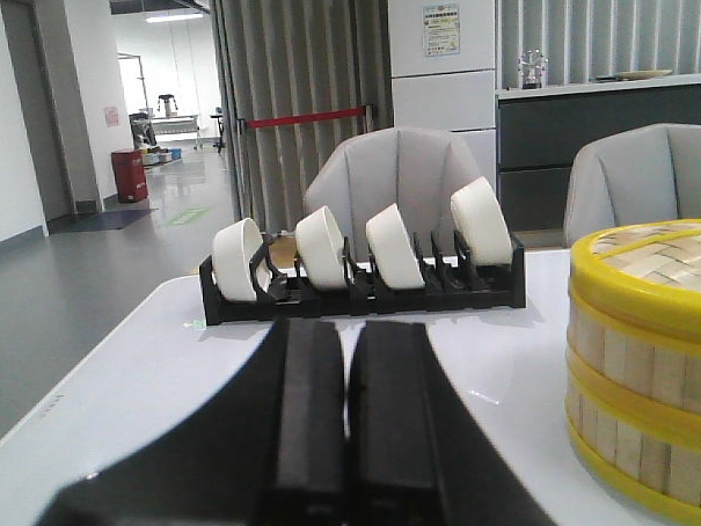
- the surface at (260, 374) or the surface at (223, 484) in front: the surface at (223, 484)
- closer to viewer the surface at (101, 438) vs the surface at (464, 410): the surface at (464, 410)
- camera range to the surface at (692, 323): 13 inches
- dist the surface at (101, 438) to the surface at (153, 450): 19 inches
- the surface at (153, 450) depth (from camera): 3 inches
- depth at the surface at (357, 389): 4 inches
